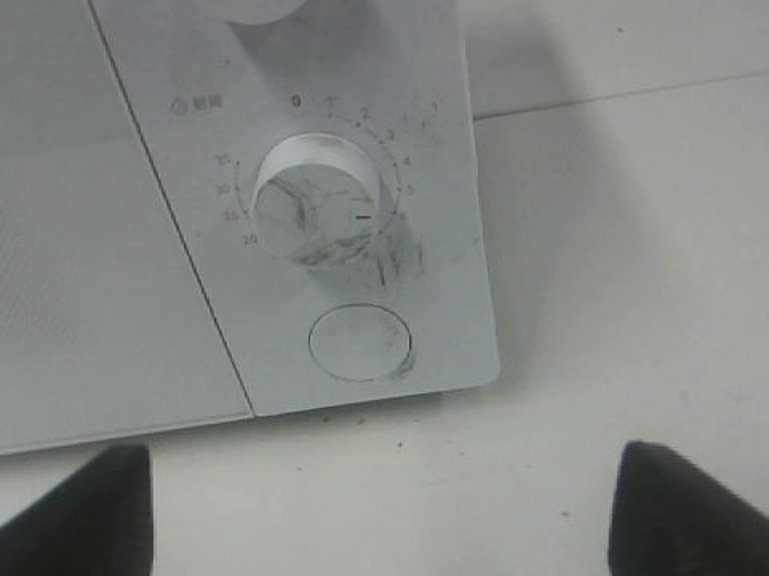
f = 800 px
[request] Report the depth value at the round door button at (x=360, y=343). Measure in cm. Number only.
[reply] 27.5
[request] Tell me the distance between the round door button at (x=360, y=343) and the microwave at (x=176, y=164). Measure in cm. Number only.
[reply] 8.6
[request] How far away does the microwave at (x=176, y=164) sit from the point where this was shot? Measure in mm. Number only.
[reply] 234
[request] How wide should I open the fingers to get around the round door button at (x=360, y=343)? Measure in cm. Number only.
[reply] 3.5
